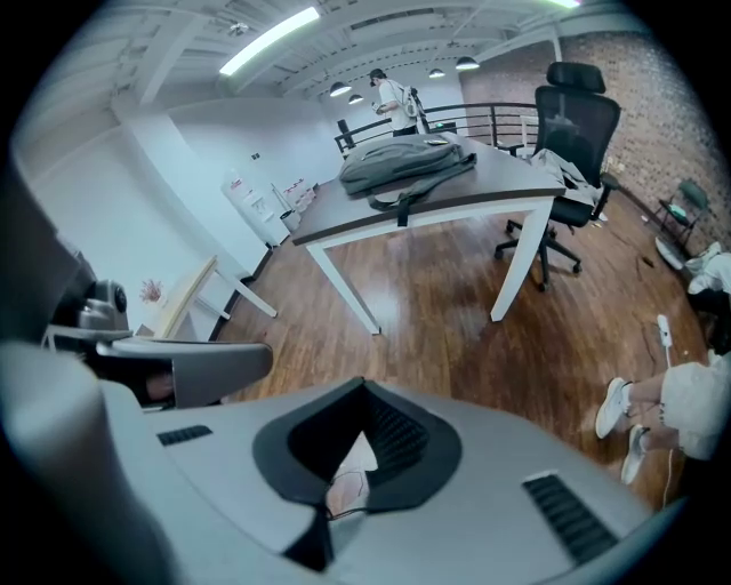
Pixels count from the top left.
Is distance camera to the surface at (300, 217) smaller than 20 feet? (yes/no) yes
How do the surface at (222, 177) and the backpack seen at (407, 167) compare, which is closer to the camera? the backpack seen at (407, 167)
How big is the depth gap between the surface at (243, 176) and the surface at (420, 343)? Round it. Write numbers in words. four feet
What's the difference between how far the surface at (279, 197) is and how far the surface at (306, 333) is from the camera? Round it. Write numbers in words. five feet
Can you tell how far the surface at (266, 285) is from the camera? Round it. Write numbers in words. six feet
I'd like to know the distance between the surface at (279, 197) and the surface at (243, 176). Round it. Write numbers in words. two feet
